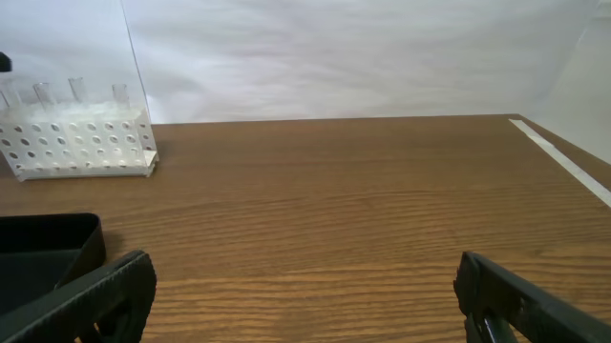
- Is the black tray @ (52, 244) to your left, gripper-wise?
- yes
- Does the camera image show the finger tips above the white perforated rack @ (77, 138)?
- No.
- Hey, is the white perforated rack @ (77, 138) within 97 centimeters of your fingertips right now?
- yes
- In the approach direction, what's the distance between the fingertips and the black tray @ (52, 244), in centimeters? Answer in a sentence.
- For the fingertips to be even with the black tray @ (52, 244), the arm must advance 14.0 centimeters.
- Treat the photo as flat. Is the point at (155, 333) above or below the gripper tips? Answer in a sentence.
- In the photo, the point at (155, 333) is below the gripper tips.
